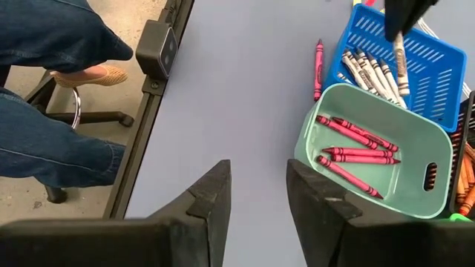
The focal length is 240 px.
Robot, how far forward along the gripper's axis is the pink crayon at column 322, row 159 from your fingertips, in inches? 6.3 inches
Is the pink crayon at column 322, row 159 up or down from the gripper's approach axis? down
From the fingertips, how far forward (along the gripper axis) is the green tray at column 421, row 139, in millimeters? 162 millimeters
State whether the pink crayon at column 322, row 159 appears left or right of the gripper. right
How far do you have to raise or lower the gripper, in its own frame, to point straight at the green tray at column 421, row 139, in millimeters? down by 49 millimeters
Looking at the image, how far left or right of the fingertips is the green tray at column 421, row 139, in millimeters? right by 201 millimeters
